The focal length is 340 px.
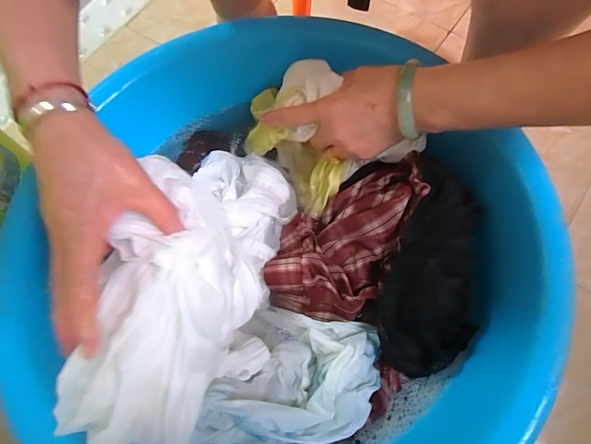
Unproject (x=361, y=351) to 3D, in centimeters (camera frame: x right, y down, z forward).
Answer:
(6.4, 12.4, 31.7)

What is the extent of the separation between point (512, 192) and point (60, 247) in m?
0.381

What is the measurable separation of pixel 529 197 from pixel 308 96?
229 millimetres

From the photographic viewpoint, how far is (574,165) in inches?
19.19

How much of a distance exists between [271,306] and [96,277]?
0.185 metres

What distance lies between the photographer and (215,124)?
45.1cm

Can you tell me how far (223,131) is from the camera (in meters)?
0.448

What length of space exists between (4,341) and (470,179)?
17.28 inches

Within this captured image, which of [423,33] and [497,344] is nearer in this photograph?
[497,344]

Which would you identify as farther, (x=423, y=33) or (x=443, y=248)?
(x=423, y=33)

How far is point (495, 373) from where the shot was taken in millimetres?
276

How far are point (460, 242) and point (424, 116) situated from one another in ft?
0.412

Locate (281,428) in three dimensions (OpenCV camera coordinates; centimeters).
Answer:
(-1.2, 17.8, 28.5)

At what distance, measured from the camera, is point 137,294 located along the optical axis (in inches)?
10.16

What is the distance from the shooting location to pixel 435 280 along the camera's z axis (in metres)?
0.308

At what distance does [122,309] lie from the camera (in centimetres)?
25.3

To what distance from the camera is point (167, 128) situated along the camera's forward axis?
434mm

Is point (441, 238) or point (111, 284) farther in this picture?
point (441, 238)

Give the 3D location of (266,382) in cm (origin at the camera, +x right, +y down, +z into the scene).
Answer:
(-2.8, 16.0, 33.1)

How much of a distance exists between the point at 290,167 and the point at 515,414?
13.28 inches

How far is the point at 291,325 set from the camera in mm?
350

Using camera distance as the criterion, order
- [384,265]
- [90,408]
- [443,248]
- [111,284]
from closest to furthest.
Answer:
[90,408] < [111,284] < [443,248] < [384,265]

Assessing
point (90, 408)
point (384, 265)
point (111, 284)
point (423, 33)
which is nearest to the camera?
point (90, 408)
